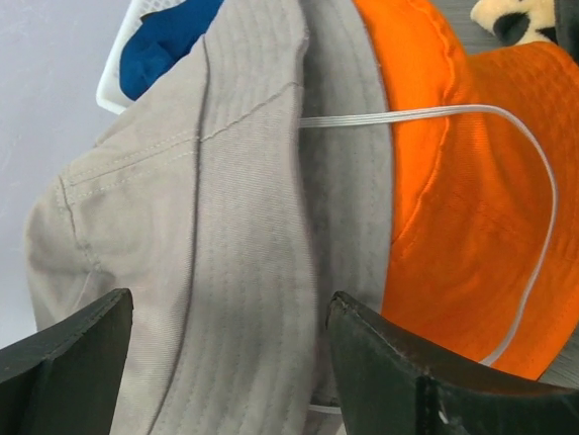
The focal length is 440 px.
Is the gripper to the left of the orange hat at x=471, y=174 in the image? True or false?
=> True.
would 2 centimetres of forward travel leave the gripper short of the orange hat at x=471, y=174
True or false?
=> True.
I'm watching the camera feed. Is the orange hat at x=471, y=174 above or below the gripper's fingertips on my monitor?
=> Above.
